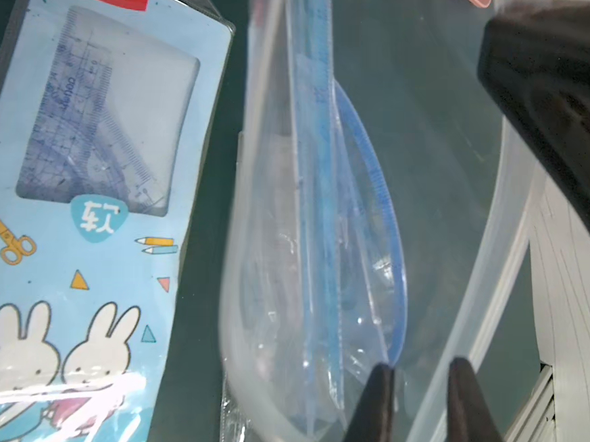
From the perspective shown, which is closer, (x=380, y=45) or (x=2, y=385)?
(x=2, y=385)

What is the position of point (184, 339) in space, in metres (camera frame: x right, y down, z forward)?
(-0.048, 0.050, 0.253)

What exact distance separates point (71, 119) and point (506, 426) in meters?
0.552

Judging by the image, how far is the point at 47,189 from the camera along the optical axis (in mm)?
204

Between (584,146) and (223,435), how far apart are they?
0.793 feet

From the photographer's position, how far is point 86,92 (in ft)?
0.685

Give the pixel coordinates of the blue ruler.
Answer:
(318, 96)

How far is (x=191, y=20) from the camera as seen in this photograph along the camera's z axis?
0.765 feet

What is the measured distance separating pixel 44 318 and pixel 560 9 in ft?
0.669

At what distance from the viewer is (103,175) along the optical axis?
0.215 metres

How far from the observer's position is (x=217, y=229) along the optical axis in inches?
10.16

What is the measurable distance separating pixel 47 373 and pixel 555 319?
64.5cm

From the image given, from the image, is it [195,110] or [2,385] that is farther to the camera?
[195,110]

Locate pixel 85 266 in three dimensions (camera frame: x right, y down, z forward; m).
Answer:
(-0.078, 0.014, 0.213)

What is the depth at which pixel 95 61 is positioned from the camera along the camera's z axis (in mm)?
210

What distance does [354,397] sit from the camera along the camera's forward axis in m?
0.334

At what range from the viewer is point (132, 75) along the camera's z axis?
21.9 cm
